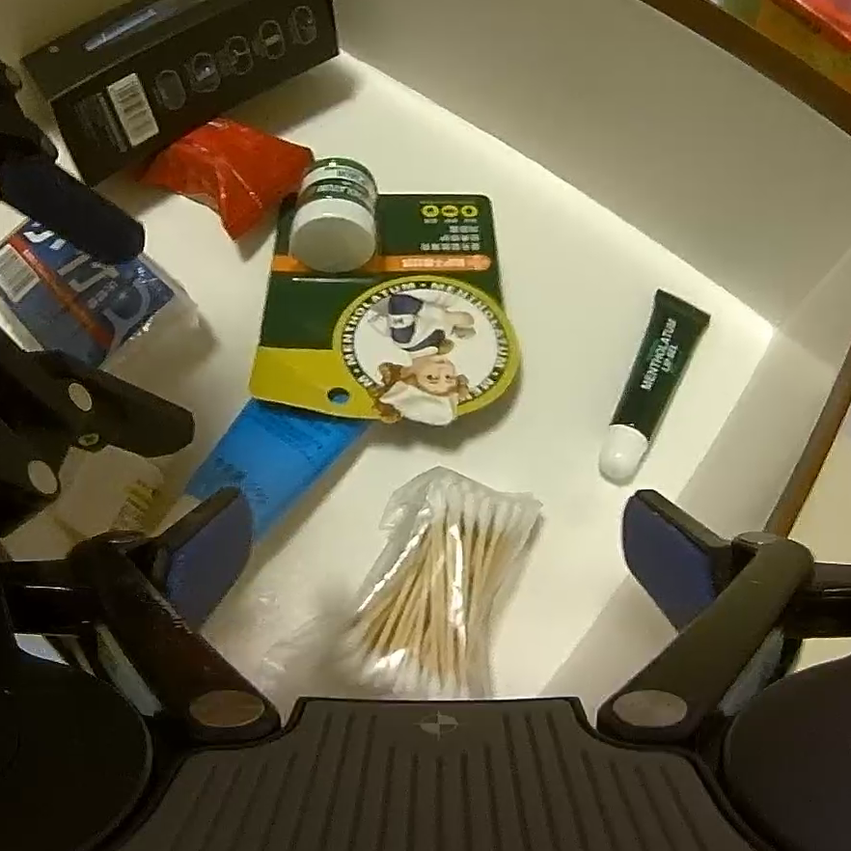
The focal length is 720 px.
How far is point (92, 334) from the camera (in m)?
0.227
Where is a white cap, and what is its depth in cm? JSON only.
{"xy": [623, 451], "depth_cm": 24.0}
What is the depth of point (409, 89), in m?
0.326
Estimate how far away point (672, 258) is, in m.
0.290
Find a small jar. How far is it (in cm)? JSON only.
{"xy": [334, 237], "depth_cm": 25.4}
